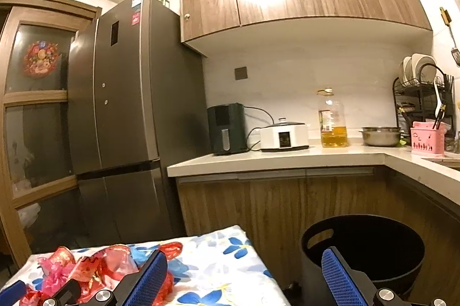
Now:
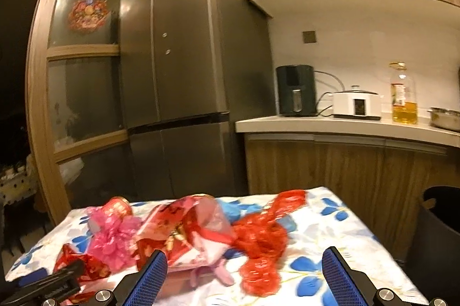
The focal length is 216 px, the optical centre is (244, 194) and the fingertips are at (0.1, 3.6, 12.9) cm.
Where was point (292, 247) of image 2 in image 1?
[184, 284]
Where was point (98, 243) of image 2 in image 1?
[48, 284]
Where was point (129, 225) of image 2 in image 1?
[68, 270]
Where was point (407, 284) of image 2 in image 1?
out of view
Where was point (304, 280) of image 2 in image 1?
out of view
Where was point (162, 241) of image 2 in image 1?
[87, 282]
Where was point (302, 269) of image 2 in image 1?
[187, 302]
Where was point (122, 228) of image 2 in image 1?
[63, 272]
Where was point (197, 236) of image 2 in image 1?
[107, 279]
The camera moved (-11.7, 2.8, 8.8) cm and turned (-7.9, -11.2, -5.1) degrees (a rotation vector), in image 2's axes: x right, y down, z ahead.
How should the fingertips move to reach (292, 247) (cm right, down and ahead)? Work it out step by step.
Match in image 1: (184, 284)
Lens distortion: too large to triangulate
Depth by eye: about 31.1 cm
Right of the camera: about 7.1 cm
Down from the camera: about 7.9 cm
Offset = (right, down, depth) - fingertips = (7.1, 7.9, 31.1) - (0.1, 3.6, 12.9) = (7.0, 4.3, 18.2) cm
If I closed now, would that point be between the fingertips? no
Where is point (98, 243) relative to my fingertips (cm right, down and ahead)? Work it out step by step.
Match in image 1: (48, 284)
Lens distortion: too large to triangulate
Depth by eye: about 24.8 cm
Right of the camera: about -20.7 cm
Down from the camera: about 6.9 cm
Offset = (right, down, depth) - fingertips = (-20.7, 6.9, 24.8) - (0.1, 3.6, 12.9) = (-20.8, 3.3, 11.9) cm
If I closed now, would that point be between the fingertips? no
